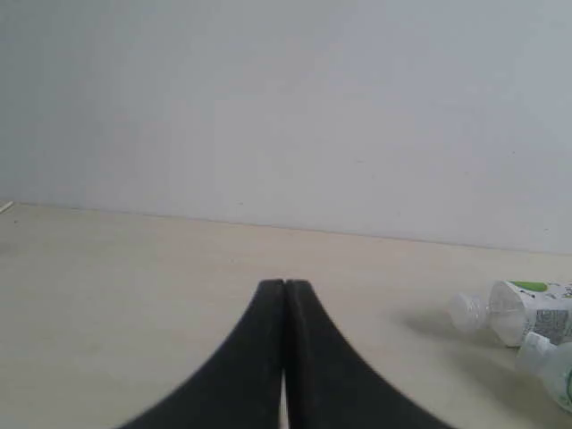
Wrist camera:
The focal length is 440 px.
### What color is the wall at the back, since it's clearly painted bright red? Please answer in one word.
White

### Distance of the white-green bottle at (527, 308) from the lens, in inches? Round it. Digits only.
18

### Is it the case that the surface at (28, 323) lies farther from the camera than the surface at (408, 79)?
No

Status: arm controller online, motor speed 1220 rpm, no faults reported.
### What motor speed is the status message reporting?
The reported motor speed is 1220 rpm.

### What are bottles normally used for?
Holding liquids

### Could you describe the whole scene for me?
A light wooden-looking surface stretches toward a plain, pale wall. Two white and green containers that look like bottles lie at the right edge, partly cut off by the frame. A dark, pointed shape, probably part of the gripper, sticks up from the bottom of the view.

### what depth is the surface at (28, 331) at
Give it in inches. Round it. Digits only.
17

